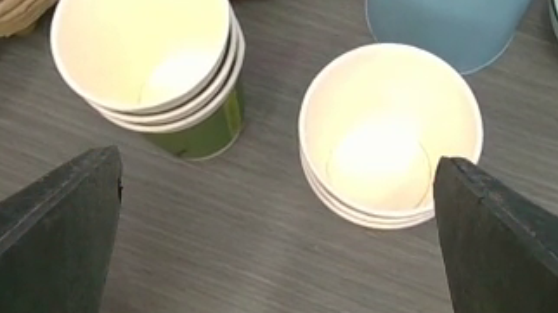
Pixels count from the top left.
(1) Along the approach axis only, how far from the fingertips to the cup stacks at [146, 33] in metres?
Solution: 0.150
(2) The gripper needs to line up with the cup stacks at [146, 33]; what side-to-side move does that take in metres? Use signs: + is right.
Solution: -0.066
